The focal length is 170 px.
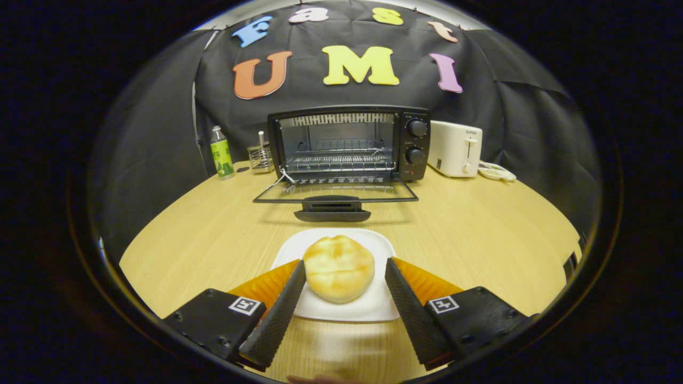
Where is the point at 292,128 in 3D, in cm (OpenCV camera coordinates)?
(-13.0, -19.9, 38.6)

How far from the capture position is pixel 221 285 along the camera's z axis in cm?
14.5

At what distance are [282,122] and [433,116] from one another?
0.690 meters

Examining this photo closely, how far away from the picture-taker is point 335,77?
578 millimetres

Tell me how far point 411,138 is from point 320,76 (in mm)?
592

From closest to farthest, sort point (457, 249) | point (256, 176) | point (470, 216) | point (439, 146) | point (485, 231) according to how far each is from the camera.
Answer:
point (457, 249) < point (485, 231) < point (470, 216) < point (439, 146) < point (256, 176)

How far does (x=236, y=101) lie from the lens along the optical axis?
1.891 ft

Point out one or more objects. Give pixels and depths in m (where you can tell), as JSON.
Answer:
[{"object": "small wire holder", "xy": [261, 156]}, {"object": "white plate", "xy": [373, 309], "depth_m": 0.128}, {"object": "white toaster", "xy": [454, 148], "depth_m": 0.363}, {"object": "light wood table", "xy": [479, 229], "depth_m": 0.224}, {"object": "bun", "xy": [339, 269], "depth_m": 0.137}, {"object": "wire rack", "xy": [341, 159]}]

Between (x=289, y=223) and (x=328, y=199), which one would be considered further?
(x=289, y=223)

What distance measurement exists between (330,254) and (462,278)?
15.6cm

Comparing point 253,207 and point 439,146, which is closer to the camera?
point 253,207

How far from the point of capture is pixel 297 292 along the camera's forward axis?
11.5 centimetres

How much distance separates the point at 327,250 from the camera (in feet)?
0.515

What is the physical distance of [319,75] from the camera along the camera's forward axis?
0.571 metres

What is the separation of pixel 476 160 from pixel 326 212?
430mm

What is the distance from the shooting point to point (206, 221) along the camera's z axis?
270mm

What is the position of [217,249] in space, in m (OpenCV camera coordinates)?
(-0.193, 0.087, 0.202)

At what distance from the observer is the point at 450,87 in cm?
56.5
